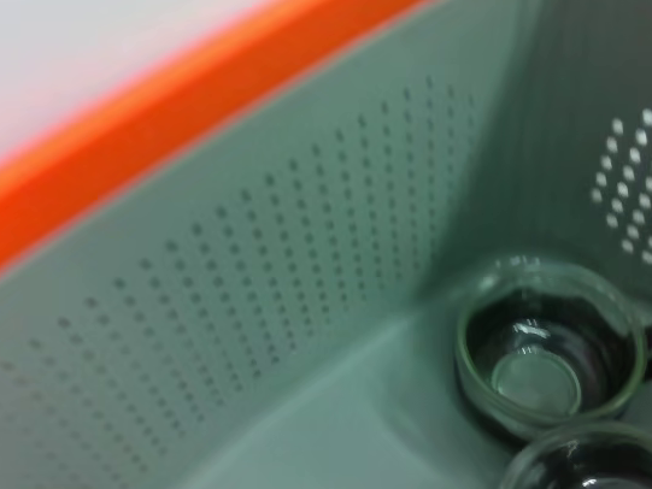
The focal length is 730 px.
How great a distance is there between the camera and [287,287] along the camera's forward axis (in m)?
0.298

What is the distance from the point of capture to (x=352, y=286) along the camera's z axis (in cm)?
33.0

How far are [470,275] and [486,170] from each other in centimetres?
6.8

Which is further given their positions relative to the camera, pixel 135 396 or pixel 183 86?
pixel 135 396

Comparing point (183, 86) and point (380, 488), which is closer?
point (183, 86)

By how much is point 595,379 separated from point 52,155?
247 mm

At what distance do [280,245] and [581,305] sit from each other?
143mm

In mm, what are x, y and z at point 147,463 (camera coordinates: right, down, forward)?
(-75, 92, 309)

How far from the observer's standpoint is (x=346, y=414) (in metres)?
0.340

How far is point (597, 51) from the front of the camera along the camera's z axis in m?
0.278

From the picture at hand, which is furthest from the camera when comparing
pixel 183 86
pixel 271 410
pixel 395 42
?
pixel 271 410

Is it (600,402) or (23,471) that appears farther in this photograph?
(600,402)

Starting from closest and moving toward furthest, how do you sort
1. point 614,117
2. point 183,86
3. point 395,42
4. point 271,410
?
point 183,86 → point 395,42 → point 614,117 → point 271,410

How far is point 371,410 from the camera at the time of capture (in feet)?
1.115

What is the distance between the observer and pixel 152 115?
0.669ft

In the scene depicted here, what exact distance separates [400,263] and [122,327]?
14.3 cm

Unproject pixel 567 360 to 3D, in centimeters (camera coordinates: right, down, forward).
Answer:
(11.0, 5.3, 33.6)

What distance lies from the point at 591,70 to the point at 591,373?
13.3cm

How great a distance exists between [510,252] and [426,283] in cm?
4.8

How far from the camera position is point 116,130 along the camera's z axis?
0.655ft

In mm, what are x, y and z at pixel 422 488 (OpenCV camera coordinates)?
(41, 105, 316)

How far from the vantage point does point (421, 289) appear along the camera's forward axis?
1.217ft

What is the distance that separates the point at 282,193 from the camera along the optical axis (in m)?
0.259
